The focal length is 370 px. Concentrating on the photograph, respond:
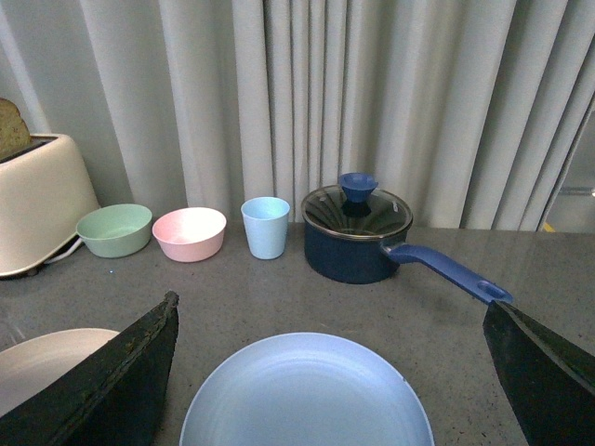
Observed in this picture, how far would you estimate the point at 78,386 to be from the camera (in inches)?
2.63

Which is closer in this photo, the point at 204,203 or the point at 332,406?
the point at 332,406

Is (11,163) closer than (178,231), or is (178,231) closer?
(11,163)

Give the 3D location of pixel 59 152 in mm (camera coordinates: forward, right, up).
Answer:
(580, -377, 118)

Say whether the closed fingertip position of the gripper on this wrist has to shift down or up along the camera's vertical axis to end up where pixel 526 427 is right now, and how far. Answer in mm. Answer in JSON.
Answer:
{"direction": "down", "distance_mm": 23}

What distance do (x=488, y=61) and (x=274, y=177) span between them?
1.223 feet

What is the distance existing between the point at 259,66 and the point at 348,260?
315 millimetres

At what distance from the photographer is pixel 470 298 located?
52.7cm

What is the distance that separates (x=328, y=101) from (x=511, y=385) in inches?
21.22

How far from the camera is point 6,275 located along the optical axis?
1.751 ft

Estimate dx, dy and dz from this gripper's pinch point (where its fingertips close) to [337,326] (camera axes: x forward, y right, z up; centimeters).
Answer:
(37.6, 4.2, -10.5)

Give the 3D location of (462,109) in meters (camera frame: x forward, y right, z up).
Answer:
(0.576, 0.258, 0.186)

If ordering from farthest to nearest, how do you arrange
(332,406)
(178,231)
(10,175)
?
1. (178,231)
2. (10,175)
3. (332,406)

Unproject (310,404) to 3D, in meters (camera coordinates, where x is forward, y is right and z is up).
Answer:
(0.377, 0.013, -0.181)

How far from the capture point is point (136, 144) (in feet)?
2.069

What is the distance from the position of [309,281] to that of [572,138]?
47.2 centimetres

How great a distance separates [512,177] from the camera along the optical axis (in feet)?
2.099

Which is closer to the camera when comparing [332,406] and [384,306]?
[332,406]

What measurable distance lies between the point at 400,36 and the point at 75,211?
58.9 cm

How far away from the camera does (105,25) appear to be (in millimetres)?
529

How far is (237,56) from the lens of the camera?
21.58 inches

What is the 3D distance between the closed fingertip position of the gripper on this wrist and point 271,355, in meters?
0.339

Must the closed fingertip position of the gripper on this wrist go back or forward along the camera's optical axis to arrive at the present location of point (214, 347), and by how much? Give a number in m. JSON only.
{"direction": "forward", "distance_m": 0.345}

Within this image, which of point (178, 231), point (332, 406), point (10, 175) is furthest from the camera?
point (178, 231)

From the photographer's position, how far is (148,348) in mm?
81

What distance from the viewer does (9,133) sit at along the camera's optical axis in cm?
53.8

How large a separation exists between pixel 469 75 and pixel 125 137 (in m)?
0.557
